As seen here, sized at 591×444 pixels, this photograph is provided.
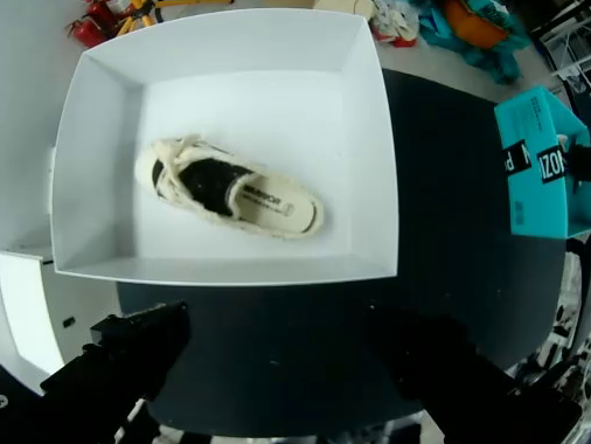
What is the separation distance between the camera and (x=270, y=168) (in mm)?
339

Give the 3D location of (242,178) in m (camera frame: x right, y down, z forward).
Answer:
(-0.058, -0.048, 0.263)

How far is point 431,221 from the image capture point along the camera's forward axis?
36.5 cm

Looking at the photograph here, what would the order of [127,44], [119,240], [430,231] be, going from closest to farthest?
[127,44]
[119,240]
[430,231]

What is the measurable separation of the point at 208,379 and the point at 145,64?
1.689ft

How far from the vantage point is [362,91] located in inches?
10.35

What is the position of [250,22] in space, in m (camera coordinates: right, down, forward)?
(-0.049, -0.239, 0.221)

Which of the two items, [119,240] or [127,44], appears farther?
[119,240]

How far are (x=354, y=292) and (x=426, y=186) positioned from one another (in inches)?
8.18

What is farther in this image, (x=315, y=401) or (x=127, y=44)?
(x=315, y=401)

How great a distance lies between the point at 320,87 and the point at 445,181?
0.262 metres

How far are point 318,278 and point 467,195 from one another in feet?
1.142

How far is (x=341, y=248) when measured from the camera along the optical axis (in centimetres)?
35.1

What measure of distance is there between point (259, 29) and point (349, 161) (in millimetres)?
219

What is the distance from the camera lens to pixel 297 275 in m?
0.238

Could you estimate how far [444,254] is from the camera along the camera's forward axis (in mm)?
369

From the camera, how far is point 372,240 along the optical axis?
10.82 inches

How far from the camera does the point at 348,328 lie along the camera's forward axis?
35.5 centimetres

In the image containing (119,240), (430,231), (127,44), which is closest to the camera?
(127,44)

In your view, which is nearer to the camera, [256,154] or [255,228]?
[255,228]

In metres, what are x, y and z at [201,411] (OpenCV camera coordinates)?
(-0.168, 0.358, 0.336)

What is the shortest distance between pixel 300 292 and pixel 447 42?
1845 mm

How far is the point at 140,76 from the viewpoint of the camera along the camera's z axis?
28.9 cm
